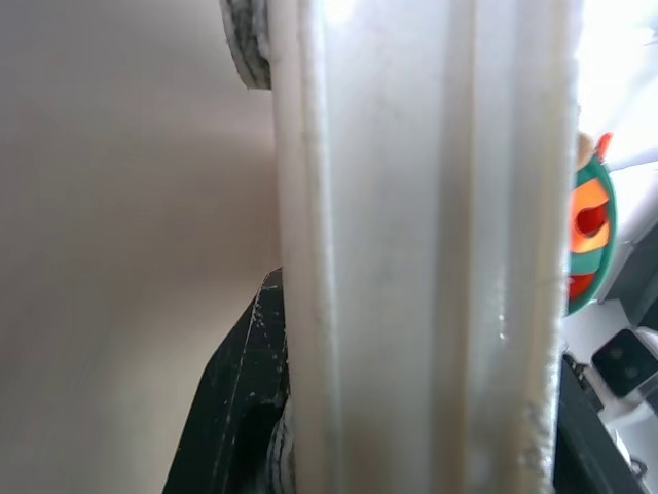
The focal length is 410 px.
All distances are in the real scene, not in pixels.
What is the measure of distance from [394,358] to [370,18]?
0.155ft

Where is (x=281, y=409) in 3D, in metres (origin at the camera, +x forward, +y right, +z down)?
(0.062, -0.007, 0.025)

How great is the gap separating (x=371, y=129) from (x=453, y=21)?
0.018 m

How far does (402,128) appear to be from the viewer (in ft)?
0.182

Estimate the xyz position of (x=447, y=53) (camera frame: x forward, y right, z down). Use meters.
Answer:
(0.054, 0.016, -0.026)

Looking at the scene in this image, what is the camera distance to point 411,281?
0.190 feet

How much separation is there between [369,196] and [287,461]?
41mm

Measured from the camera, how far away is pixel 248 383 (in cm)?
6.3

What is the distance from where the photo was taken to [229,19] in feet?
0.204

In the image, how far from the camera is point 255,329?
0.228 ft

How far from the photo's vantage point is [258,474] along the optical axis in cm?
6.2

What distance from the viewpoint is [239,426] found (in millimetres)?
59

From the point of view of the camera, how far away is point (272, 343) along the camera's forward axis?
0.221ft

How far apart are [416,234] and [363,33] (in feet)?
0.092

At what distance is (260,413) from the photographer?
62mm

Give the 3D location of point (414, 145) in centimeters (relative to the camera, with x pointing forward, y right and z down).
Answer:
(5.6, 1.2, -1.4)

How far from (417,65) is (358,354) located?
4.1cm
